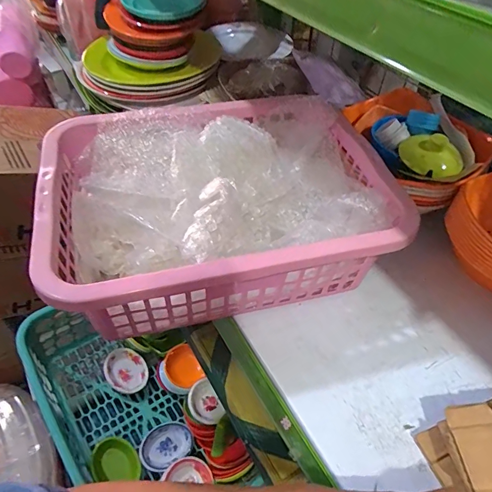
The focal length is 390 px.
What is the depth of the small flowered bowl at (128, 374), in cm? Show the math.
Edges: (126, 347), (126, 394)
Real span ≈ 9.5 cm
Span in pixels = 394 - 347 = 47 px
Distance from the camera = focal length * real span / span in pixels = 390 * 9.5 / 47 = 78.8 cm
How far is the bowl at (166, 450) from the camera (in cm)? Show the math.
Edges: (141, 463), (189, 430)
Real span ≈ 10.9 cm
Span in pixels = sqrt((189 - 141)^2 + (463 - 430)^2) = 58 px
Distance from the camera = focal length * real span / span in pixels = 390 * 10.9 / 58 = 73.3 cm
